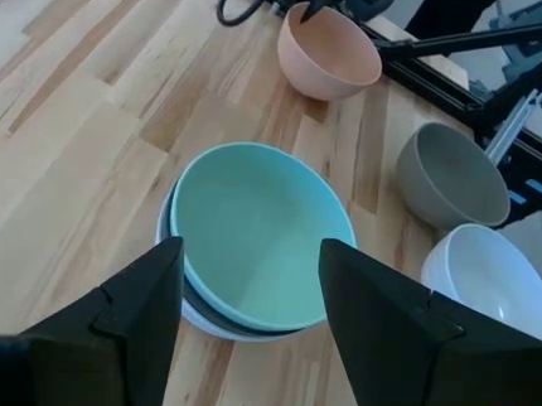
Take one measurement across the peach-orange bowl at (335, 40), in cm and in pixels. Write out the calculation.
Physical size ≈ 13.9 cm
Edge pixels: (286, 17), (359, 90)
Size in pixels = √((359 − 286)² + (90 − 17)²) = 103 px
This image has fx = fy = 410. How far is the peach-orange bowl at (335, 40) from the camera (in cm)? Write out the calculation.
Depth = focal length × physical size / size in pixels = 410 × 13.9 / 103 = 55.3 cm
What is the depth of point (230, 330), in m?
0.28
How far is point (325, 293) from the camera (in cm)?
10.1
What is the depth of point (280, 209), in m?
0.37
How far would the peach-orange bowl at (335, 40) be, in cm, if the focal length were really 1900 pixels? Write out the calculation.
Depth = focal length × physical size / size in pixels = 1900 × 13.9 / 103 = 256.4 cm
